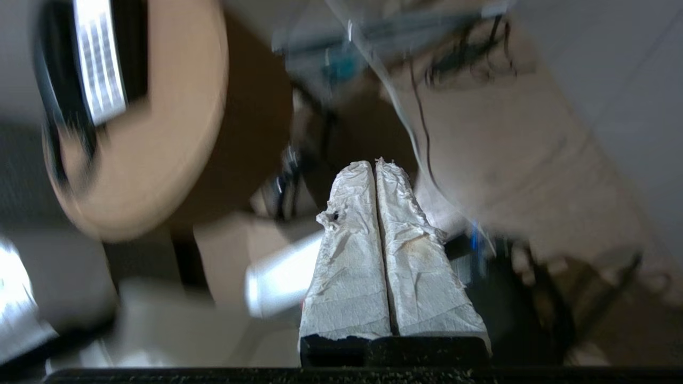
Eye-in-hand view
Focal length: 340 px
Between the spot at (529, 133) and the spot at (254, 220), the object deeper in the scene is the spot at (254, 220).
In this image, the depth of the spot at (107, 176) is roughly 0.505 m.
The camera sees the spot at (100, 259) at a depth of 0.835 m.
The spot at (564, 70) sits 0.789 m from the camera.
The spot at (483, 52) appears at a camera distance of 0.866 m.
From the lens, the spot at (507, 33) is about 0.842 m away.
